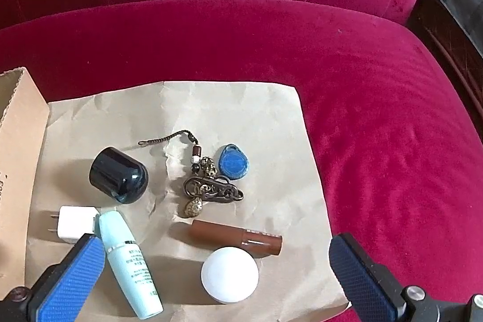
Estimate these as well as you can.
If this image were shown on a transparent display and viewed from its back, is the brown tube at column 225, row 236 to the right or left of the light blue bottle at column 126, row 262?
left
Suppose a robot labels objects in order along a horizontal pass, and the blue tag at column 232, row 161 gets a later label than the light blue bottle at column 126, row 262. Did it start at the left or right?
left
